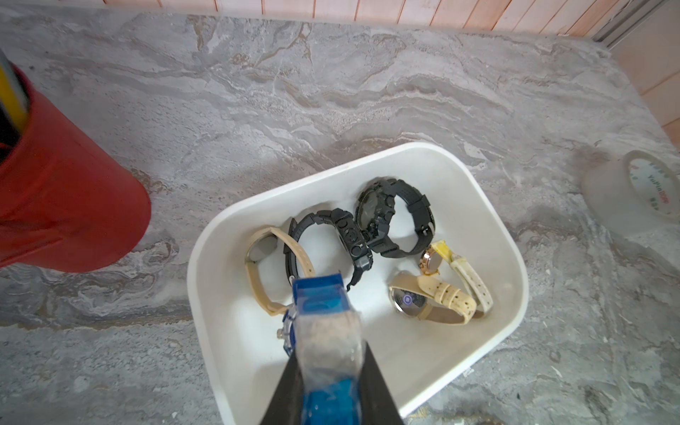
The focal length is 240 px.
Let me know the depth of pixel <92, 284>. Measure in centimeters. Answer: 19.2 cm
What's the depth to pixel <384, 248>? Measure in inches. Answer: 8.4 in
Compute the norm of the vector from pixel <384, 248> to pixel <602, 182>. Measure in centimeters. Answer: 32.2 cm
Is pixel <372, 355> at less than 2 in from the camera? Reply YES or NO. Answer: NO
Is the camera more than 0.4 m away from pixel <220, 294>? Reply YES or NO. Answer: NO
